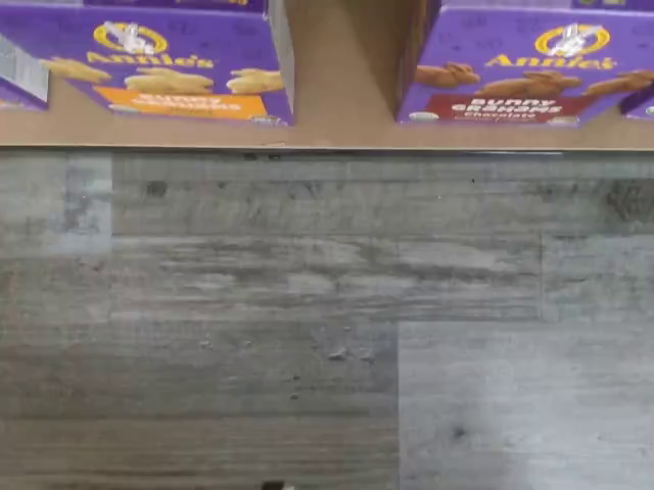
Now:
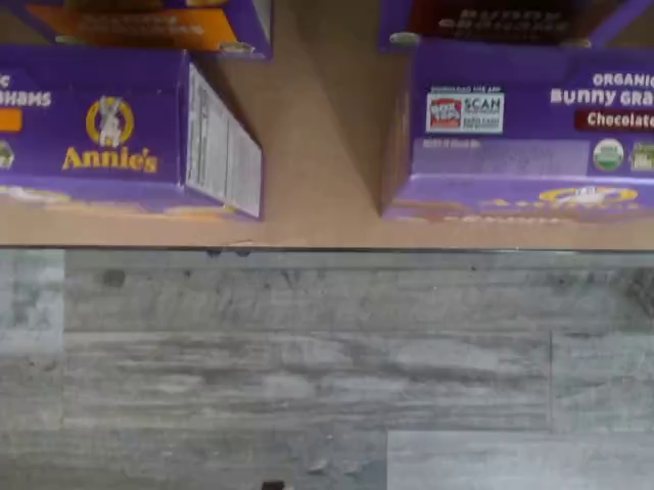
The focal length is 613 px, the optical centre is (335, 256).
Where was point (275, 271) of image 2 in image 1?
[299, 183]
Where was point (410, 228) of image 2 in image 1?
[421, 131]
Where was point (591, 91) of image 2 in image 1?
out of view
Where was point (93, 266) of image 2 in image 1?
[138, 178]
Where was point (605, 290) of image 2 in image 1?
[587, 198]
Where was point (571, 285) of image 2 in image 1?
[558, 194]
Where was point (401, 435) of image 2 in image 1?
[410, 325]
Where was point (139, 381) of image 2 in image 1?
[179, 279]
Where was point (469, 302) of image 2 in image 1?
[469, 210]
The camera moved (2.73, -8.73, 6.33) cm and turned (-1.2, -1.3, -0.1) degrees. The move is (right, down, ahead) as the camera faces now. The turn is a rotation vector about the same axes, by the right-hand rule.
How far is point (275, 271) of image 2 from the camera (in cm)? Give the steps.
Same point in image 1: (299, 183)
Lens distortion: small
Corrected for the turn = (299, 183) rotated by (1.2, 1.3, 0.1) degrees = (313, 170)
Disparity in y = 170 - 271 = -101 px
Pixels from centre = 170 - 256 = -86 px
Depth = (focal length · move down - pixels from centre · move ahead) / disparity = (613 · (-8.73) - (-86) · 6.33) / (-101) = (-5351.49 - (-544.38)) / (-101) = -4807.11 / (-101) = 47.6 cm
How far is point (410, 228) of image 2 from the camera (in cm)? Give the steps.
Same point in image 1: (421, 131)
Lens distortion: small
Corrected for the turn = (421, 131) rotated by (1.2, 1.3, 0.1) degrees = (436, 117)
Disparity in y = 117 - 228 = -111 px
Pixels from centre = 117 - 256 = -139 px
Depth = (focal length · move down - pixels from centre · move ahead) / disparity = (613 · (-8.73) - (-139) · 6.33) / (-111) = (-5351.49 - (-879.87)) / (-111) = -4471.62 / (-111) = 40.3 cm
